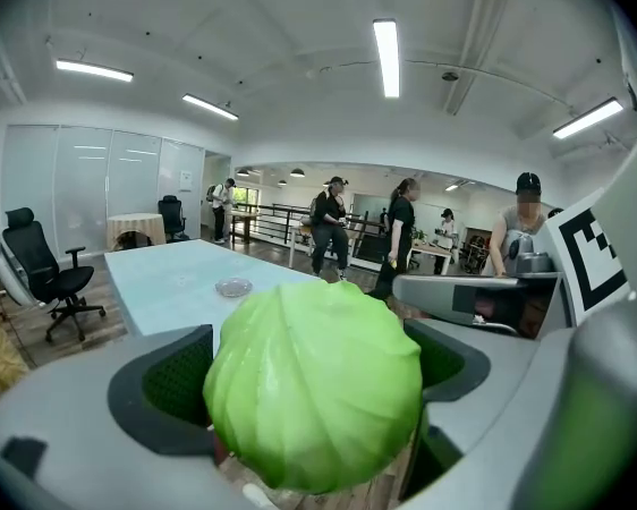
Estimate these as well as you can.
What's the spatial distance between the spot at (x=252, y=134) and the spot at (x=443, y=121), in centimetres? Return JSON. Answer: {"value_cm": 427.3}
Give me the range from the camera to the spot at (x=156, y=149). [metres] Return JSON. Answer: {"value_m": 2.090}
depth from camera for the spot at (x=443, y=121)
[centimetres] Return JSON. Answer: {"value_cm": 218.9}
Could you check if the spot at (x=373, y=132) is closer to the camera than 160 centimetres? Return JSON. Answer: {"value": false}
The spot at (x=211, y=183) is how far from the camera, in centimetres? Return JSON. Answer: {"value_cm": 406.4}
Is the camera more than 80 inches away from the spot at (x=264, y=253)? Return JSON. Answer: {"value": true}
